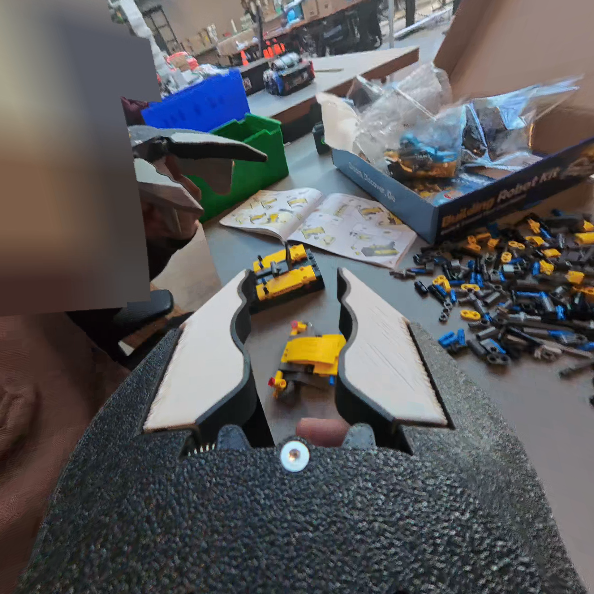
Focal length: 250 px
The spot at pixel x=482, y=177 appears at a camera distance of 35.9 cm.
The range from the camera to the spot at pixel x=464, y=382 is 7.2 cm.
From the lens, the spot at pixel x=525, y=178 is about 27.3 cm away.
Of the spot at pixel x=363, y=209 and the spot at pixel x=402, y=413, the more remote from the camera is the spot at pixel x=363, y=209.
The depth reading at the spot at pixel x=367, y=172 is 39.0 cm.
